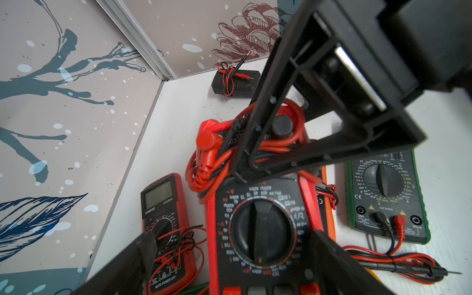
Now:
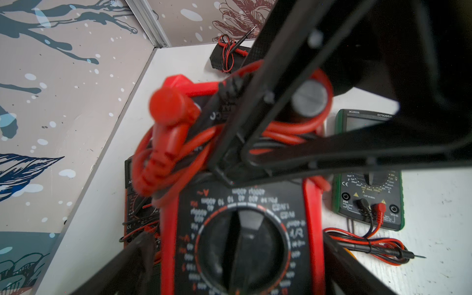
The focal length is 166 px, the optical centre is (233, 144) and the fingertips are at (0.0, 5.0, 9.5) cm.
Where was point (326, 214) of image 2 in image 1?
[343, 230]
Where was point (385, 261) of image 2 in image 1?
[415, 280]
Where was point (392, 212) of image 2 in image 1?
[415, 223]
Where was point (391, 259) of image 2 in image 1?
[422, 277]
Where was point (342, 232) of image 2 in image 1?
[362, 250]
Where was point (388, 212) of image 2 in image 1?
[410, 224]
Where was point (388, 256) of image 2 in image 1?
[417, 274]
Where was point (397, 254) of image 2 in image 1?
[427, 272]
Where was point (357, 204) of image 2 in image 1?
[374, 217]
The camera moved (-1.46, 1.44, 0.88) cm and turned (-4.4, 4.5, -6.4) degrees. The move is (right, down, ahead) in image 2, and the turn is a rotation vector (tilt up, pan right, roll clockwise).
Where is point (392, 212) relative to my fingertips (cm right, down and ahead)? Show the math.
Same point in image 1: (415, 223)
Lens distortion: small
Corrected for the turn = (415, 223) rotated by (4.4, -4.5, 6.4) degrees = (375, 220)
Parallax in x = 375 - 392 = -17 px
Pixels from centre = 375 - 233 = 142 px
Depth = (focal length * move right - pixels from centre * move ahead) / parallax = (166 * (-1.46) - 142 * 0.88) / (-17) = (-242.36 - 124.96) / (-17) = -367.32 / (-17) = 21.6 cm
Right of the camera ~ 20.9 cm
Down from the camera ~ 8.3 cm
Offset = (right, down, depth) - fingertips = (20.9, 8.3, 21.6) - (0.0, 5.0, 9.5) = (20.9, 3.3, 12.1) cm
Between the fingers? no
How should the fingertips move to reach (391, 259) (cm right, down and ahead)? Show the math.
Same point in image 1: (422, 277)
Lens distortion: small
Corrected for the turn = (422, 277) rotated by (4.4, -4.5, 6.4) degrees = (372, 265)
Parallax in x = 372 - 391 = -19 px
Pixels from centre = 372 - 233 = 139 px
Depth = (focal length * move right - pixels from centre * move ahead) / parallax = (166 * (-1.46) - 139 * 0.88) / (-19) = (-242.36 - 122.32) / (-19) = -364.68 / (-19) = 19.2 cm
Right of the camera ~ 18.4 cm
Down from the camera ~ 12.6 cm
Offset = (right, down, depth) - fingertips = (18.4, 12.6, 19.2) - (0.0, 5.0, 9.5) = (18.4, 7.6, 9.7) cm
Between the fingers? no
